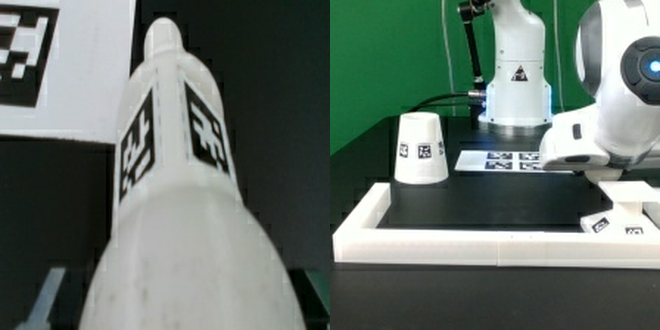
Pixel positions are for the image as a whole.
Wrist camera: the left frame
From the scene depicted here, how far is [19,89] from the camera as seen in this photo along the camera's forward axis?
0.139 metres

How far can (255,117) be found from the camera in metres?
0.141

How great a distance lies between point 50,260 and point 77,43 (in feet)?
0.271

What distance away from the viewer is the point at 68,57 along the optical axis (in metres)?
0.149

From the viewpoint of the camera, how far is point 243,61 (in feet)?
0.512

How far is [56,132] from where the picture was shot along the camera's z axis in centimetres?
13.1

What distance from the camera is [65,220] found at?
0.116 m

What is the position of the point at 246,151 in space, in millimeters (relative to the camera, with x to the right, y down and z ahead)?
(45, -4, 133)

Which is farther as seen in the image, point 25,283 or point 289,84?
point 289,84

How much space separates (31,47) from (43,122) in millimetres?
37

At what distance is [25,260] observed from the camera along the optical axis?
0.358ft

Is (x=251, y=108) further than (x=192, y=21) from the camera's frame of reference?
No

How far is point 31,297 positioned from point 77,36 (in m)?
0.096

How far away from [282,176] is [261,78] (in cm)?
4.1

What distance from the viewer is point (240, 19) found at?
0.169 m

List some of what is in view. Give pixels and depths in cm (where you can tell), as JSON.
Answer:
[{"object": "marker board", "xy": [67, 74], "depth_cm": 14.5}, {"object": "white bulb", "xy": [177, 192]}]

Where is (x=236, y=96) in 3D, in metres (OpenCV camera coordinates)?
(0.043, -0.023, 0.146)
